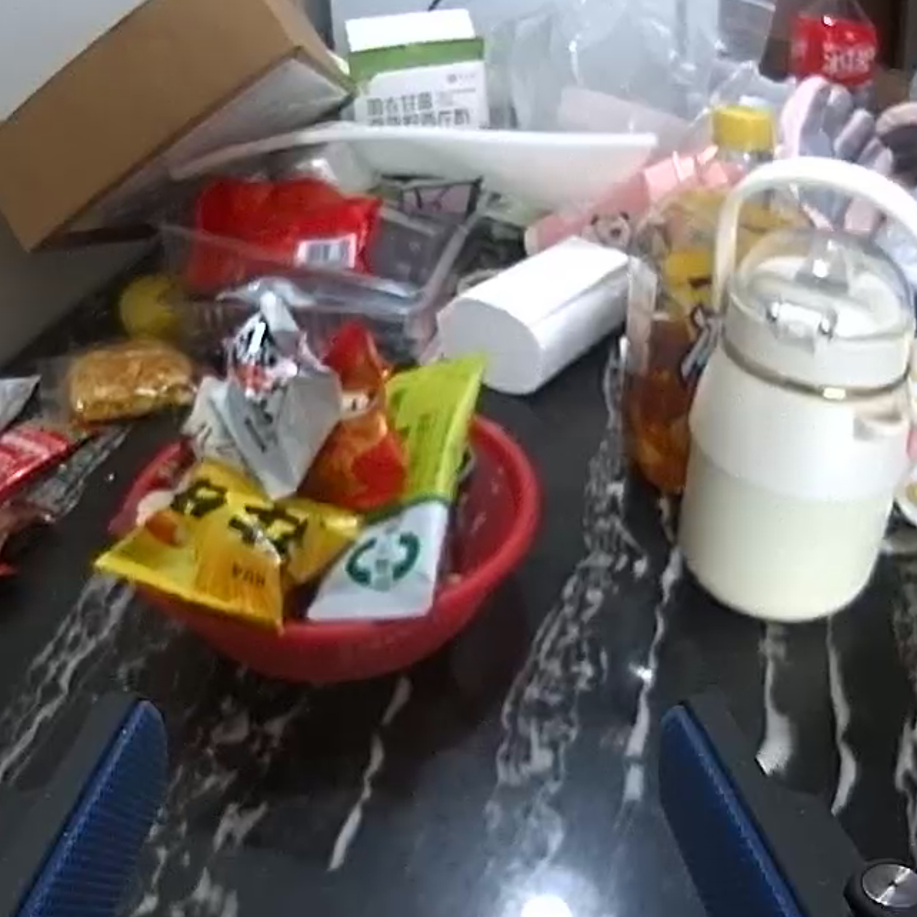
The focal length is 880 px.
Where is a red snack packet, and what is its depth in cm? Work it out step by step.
Pixel: (306, 222)
Edges: (208, 236), (375, 233)
Span in the image = sqrt((375 - 208)^2 + (236 - 233)^2) = 167 px
Physical span: about 12.1 cm
Depth = focal length * physical span / span in the image = 880 * 12.1 / 167 = 63.8 cm
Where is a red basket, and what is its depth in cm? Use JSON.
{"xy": [489, 499], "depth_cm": 39.9}
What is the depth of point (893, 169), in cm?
64.1
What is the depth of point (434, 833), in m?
0.299
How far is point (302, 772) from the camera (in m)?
0.325
